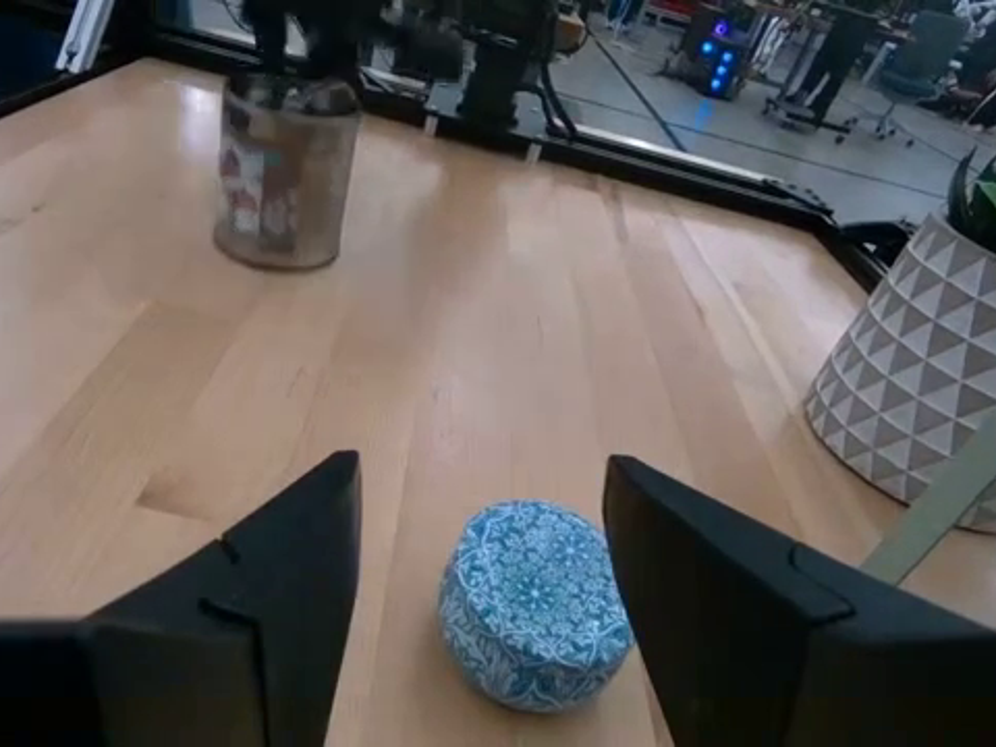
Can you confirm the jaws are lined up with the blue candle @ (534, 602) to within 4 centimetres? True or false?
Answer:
False
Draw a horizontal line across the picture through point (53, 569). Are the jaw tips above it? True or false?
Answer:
True
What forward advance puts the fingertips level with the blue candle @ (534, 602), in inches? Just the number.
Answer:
2.8
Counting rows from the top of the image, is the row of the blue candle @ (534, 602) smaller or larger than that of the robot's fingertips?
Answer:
Larger
